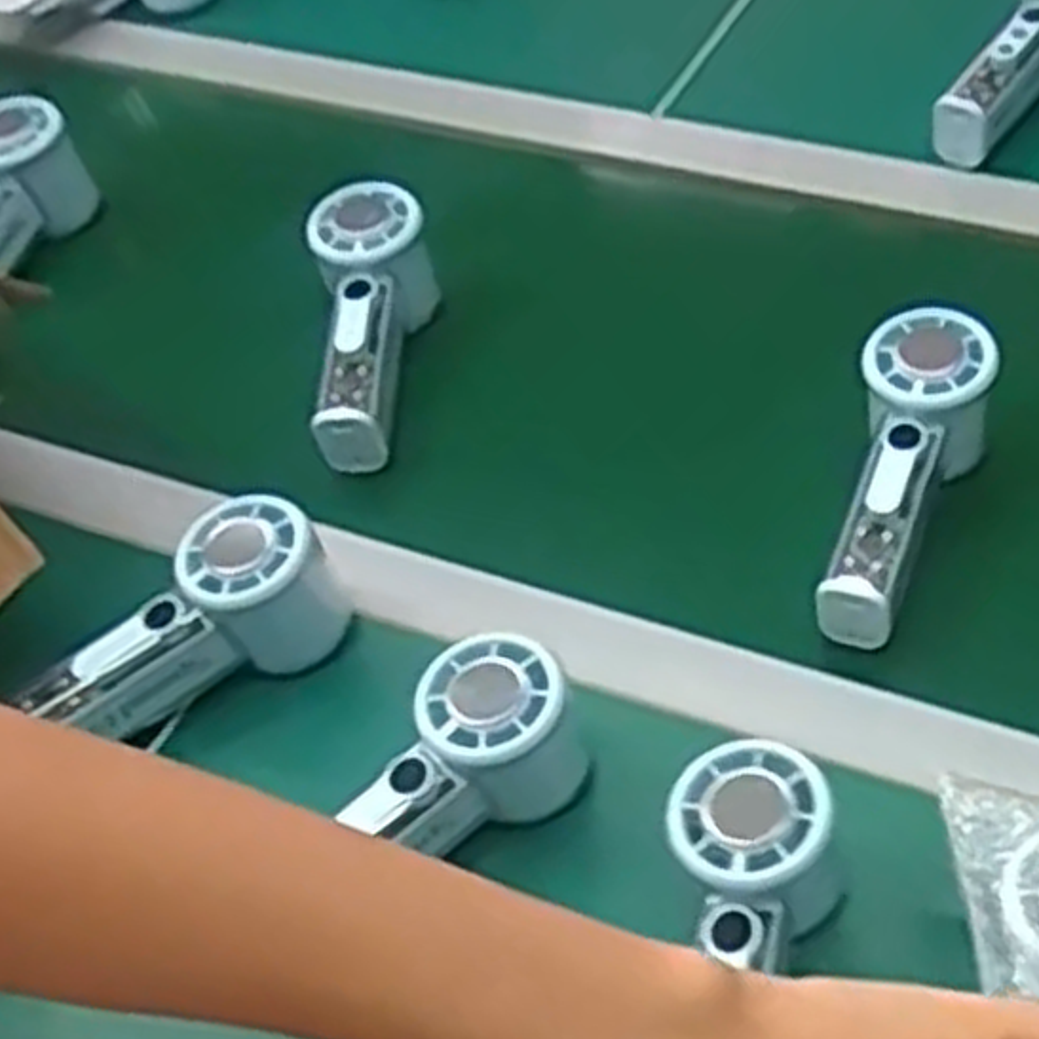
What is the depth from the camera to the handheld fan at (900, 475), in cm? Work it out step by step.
Opposite edges: (942, 305), (871, 655)
Actual span across the line of sight ≈ 15.7 cm
Apparent span = √((942 − 871)² + (655 − 305)²) = 357 px
Focal length ≈ 1450 px
Depth = focal length × actual span / apparent span = 1450 × 15.7 / 357 = 63.8 cm
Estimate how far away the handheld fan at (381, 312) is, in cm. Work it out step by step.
Opposite edges: (368, 180), (379, 474)
Actual span across the line of sight ≈ 15.0 cm
Apparent span = √((379 − 368)² + (474 − 180)²) = 294 px
Depth = focal length × actual span / apparent span = 1450 × 15.0 / 294 = 74.0 cm
